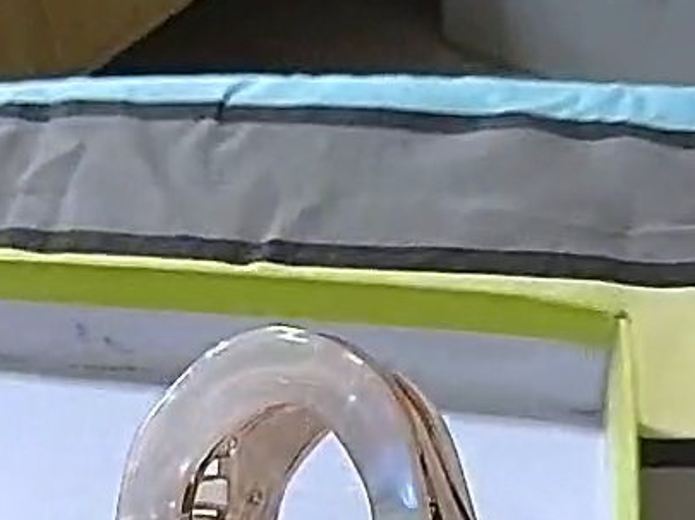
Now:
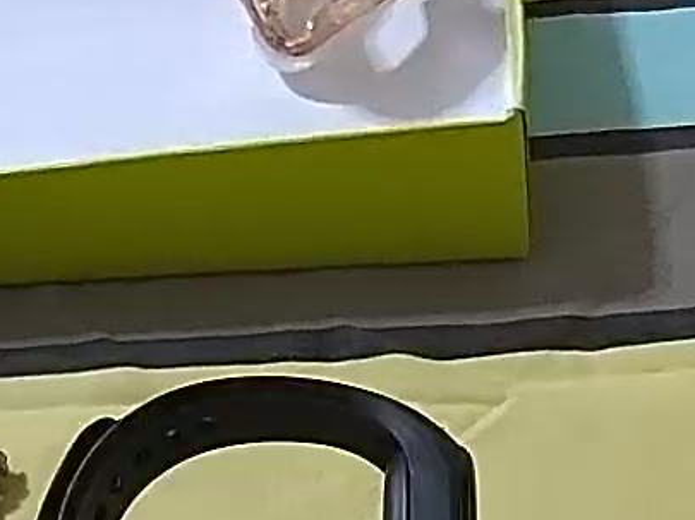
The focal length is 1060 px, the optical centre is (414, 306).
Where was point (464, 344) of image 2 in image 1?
out of view
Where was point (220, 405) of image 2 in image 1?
moved
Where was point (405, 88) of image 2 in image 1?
out of view
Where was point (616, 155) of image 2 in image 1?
out of view
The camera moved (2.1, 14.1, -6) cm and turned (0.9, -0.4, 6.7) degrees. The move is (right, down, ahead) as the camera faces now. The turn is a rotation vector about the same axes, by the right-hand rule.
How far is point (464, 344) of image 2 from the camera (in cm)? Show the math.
In image 1: out of view, so can't triangulate
Depth by eye ≈ 18.4 cm
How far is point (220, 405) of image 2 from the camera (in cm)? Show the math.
In image 1: it moved, so can't triangulate
Depth by eye ≈ 13.7 cm
